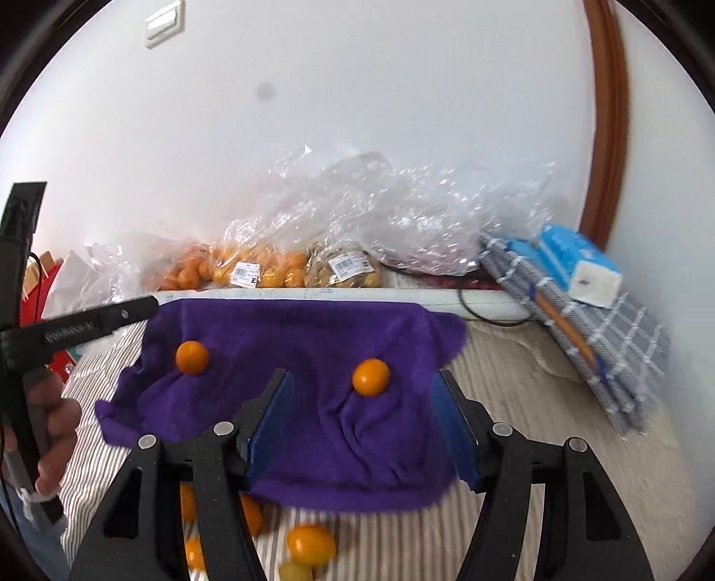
The spot at pixel x=273, y=502 from the spot at pixel x=330, y=209, distance in inches? Reply in plain English.
About 14.8 in.
In this image, which is closer: the spot at pixel x=453, y=505 or the spot at pixel x=411, y=225? Reply in plain English.
That's the spot at pixel x=453, y=505.
Which is the far one, the spot at pixel x=215, y=155 or the spot at pixel x=334, y=488? Reply in plain English.
The farther one is the spot at pixel x=215, y=155.
So how far away from us is the spot at pixel x=330, y=209 in this picture in inches? Reply in plain English.
Looks like 15.6 in.
How much distance separates the camera from the spot at pixel x=594, y=311 in inches? Reply in plain English.
10.7 in, roughly.
Quick one: depth of the spot at pixel x=273, y=502 in inches? Reply in plain English.
6.7 in, roughly.
Could you work out the distance between the spot at pixel x=453, y=505 and the spot at pixel x=594, y=311 in inches? Reply in plain English.
It comes to 11.8 in.
